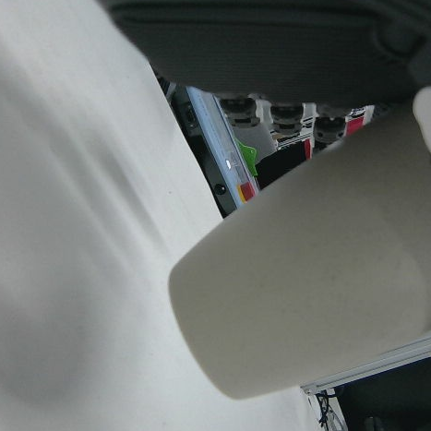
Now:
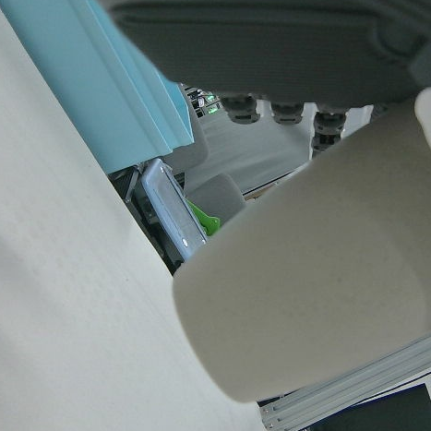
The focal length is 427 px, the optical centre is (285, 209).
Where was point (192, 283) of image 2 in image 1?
moved
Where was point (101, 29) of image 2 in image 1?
out of view
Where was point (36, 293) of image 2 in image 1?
[53, 182]
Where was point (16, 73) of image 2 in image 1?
out of view
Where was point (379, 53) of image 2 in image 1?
on the gripper
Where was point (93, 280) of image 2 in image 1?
[131, 183]
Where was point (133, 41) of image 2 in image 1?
on the gripper
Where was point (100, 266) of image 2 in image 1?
[139, 167]
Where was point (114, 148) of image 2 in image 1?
hidden
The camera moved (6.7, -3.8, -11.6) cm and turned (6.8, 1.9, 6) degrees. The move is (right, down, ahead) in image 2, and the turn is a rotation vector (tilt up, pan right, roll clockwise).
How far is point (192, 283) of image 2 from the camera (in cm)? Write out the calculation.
Same point in image 1: it moved, so can't triangulate
Estimated depth: about 13.6 cm
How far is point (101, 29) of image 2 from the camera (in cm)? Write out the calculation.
Same point in image 1: out of view, so can't triangulate
Estimated depth: about 49.2 cm
